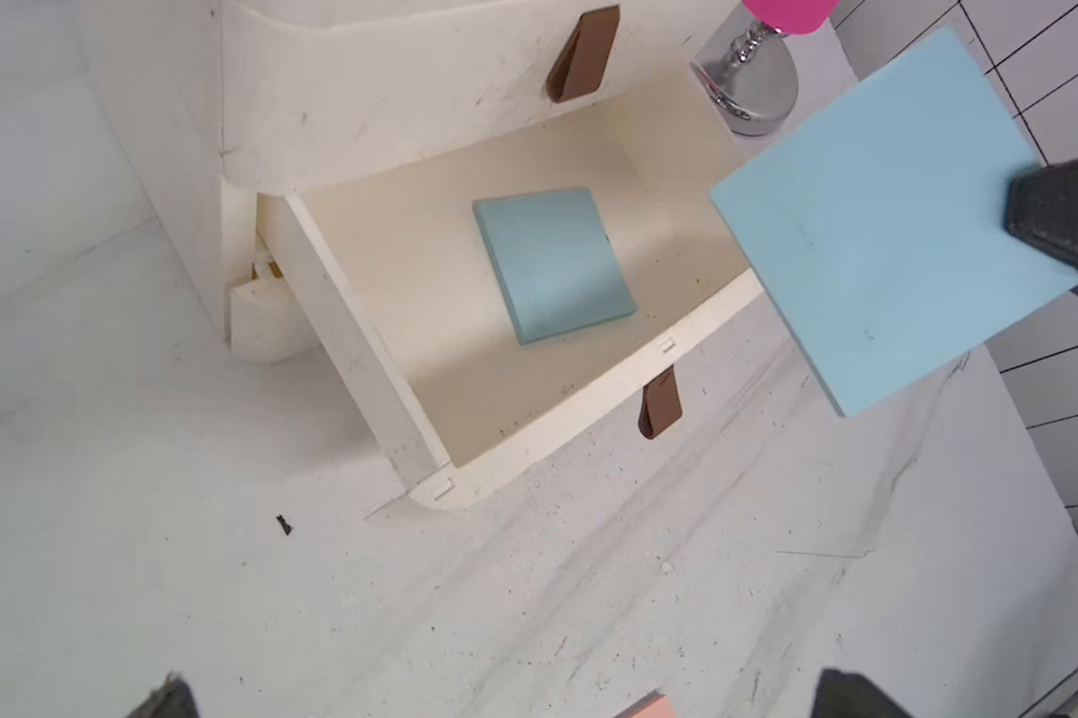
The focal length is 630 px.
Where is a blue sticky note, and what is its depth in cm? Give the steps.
Position in the image: (861, 212)
Edge pixels: (830, 105), (975, 345)
Size in the image = √((975 - 830)² + (345 - 105)²) = 280 px
True size ≈ 7.1 cm
Distance from the camera = focal length · true size / size in the image = 630 · 7.1 / 280 = 16.0 cm
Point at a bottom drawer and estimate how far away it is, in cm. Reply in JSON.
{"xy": [386, 255], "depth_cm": 30.4}
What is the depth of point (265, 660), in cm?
30.9
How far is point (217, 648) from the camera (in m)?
0.303
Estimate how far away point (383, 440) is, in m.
0.240
